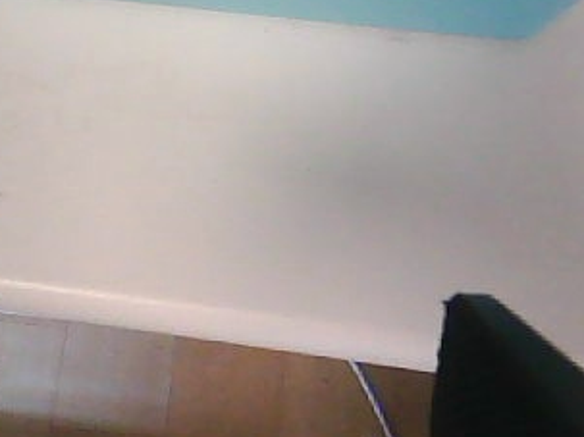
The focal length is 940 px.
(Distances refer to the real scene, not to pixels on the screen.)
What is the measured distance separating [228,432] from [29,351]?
0.245 metres

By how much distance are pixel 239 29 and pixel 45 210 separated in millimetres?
100

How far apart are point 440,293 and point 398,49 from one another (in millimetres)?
93

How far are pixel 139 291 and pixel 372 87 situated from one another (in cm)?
11.5

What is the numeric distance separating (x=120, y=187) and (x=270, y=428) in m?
0.791

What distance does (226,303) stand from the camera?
335 mm

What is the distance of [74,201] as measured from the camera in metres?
0.338

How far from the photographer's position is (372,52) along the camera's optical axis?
0.358 metres

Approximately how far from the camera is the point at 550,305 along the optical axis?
1.127 feet

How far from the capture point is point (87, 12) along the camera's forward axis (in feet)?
1.157

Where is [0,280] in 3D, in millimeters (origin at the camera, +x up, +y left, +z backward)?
(-22, 103, -330)

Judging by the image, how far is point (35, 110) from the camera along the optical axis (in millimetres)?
343

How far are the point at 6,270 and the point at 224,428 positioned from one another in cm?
78.6

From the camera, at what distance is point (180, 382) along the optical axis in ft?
3.579

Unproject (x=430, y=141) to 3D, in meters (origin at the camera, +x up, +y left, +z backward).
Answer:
(0.029, -0.051, -0.352)

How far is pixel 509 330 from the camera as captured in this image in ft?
0.353

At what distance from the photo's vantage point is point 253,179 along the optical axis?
1.132ft

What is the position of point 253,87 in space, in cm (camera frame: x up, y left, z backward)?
(4.9, 1.4, -35.2)
